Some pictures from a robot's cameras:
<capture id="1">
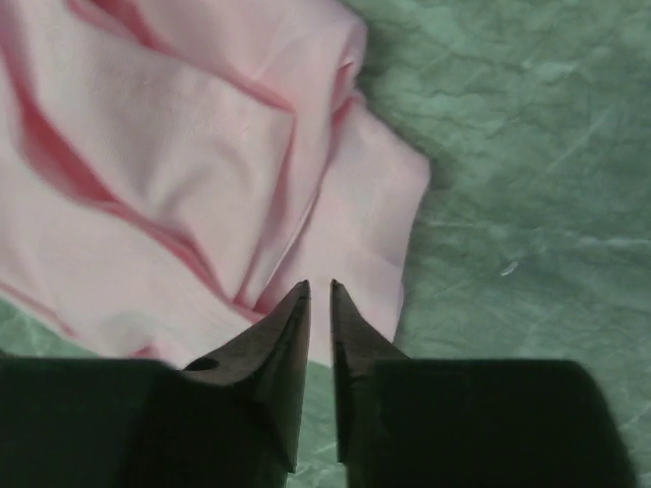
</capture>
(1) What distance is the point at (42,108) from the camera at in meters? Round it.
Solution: roughly 0.16 m
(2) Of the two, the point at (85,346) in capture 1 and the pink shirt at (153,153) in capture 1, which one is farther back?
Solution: the point at (85,346) in capture 1
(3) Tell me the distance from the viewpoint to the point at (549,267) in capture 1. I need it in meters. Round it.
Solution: roughly 0.18 m
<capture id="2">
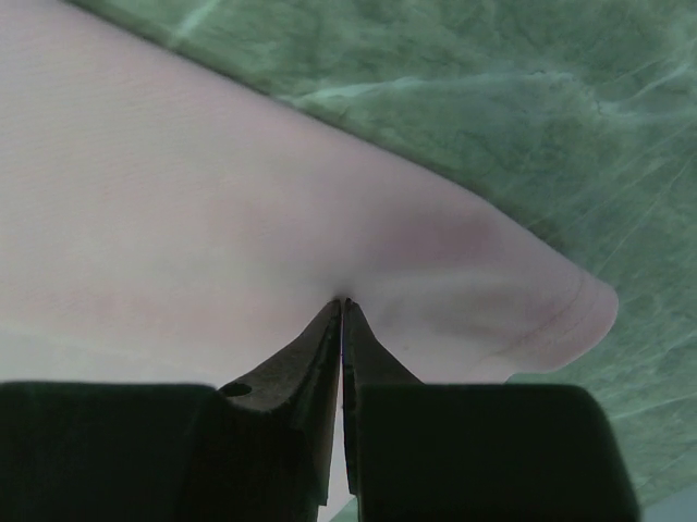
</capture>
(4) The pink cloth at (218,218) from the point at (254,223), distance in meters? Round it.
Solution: roughly 0.01 m
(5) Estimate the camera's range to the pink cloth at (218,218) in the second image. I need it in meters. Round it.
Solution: roughly 0.13 m
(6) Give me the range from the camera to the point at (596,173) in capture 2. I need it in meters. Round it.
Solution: roughly 0.13 m
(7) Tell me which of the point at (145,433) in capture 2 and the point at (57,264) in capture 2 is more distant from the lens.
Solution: the point at (57,264) in capture 2
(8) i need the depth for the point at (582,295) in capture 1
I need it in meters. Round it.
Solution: roughly 0.18 m
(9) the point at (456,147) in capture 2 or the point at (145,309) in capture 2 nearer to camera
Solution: the point at (456,147) in capture 2
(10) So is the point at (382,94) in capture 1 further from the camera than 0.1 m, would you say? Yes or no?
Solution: yes
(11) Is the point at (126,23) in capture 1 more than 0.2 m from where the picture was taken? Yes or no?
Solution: no
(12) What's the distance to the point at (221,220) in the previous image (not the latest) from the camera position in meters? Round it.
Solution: roughly 0.18 m
